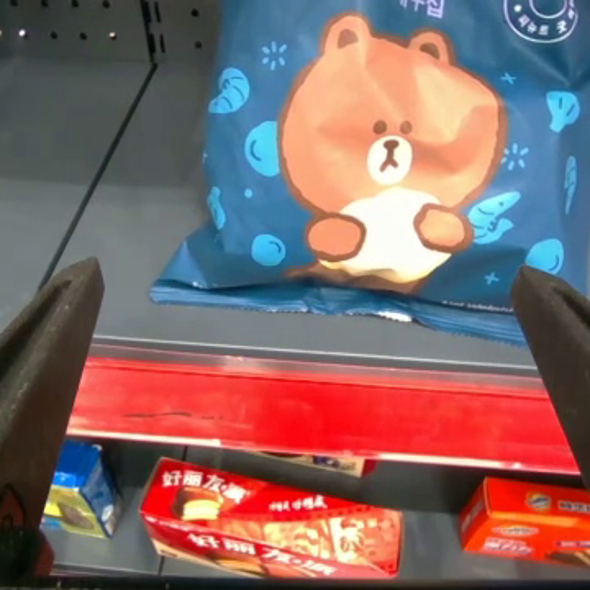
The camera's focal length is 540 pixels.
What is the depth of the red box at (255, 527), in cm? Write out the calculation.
True size ≈ 21.9 cm
Edges: (142, 501), (398, 560)
Apparent size = √((398 − 142)² + (560 − 501)²) = 263 px
Depth = focal length × true size ÷ apparent size = 540 × 21.9 ÷ 263 = 45.0 cm
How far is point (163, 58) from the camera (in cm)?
38.7
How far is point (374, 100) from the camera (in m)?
0.171
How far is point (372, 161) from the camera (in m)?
0.178
